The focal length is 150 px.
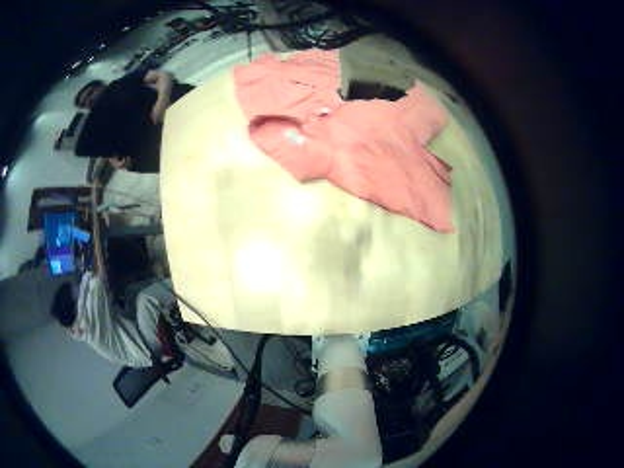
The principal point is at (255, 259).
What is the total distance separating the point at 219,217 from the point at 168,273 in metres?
1.592

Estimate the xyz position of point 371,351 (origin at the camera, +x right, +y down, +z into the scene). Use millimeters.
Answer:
(298, 238, 266)

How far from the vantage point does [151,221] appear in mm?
1544

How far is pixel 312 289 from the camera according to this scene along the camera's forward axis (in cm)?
25.7

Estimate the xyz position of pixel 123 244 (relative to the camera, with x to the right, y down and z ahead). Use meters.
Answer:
(-1.696, -0.190, 1.478)

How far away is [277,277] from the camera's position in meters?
0.278

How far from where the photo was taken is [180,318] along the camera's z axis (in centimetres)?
145.6

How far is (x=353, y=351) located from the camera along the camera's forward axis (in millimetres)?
207

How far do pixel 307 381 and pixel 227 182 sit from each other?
29.10 inches

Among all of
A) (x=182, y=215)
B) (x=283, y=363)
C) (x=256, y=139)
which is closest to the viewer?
(x=256, y=139)

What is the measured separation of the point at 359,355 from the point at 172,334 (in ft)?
4.266

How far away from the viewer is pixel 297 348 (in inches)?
17.73

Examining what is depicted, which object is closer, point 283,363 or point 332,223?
point 332,223

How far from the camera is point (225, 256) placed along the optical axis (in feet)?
1.032

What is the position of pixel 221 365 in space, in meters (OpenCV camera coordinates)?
(-0.397, 1.262, 1.465)

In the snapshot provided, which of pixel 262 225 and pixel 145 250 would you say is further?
pixel 145 250

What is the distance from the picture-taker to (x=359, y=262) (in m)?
0.219

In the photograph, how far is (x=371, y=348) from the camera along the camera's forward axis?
0.871ft

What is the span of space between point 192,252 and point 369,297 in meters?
0.400

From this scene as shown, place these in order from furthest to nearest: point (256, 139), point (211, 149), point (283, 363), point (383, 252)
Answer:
point (283, 363), point (211, 149), point (256, 139), point (383, 252)

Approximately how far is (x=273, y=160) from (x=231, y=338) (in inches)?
24.56

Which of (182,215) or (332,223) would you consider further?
(182,215)

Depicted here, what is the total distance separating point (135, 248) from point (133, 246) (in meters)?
0.038
